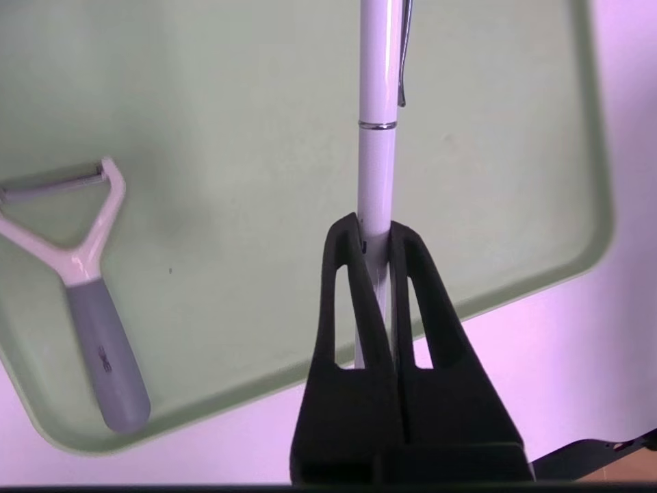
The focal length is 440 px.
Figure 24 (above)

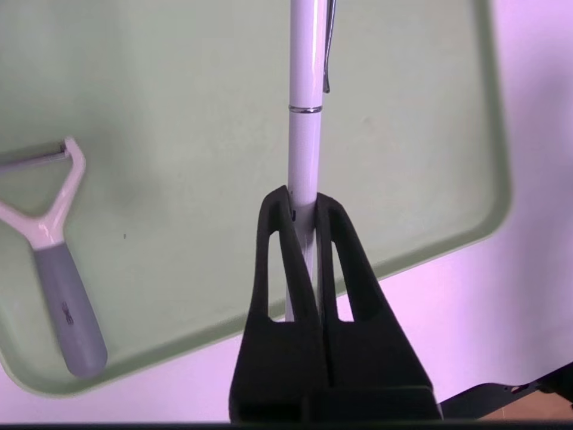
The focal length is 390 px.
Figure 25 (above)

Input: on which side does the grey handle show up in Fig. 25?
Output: Left.
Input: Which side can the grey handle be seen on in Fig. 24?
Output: Left.
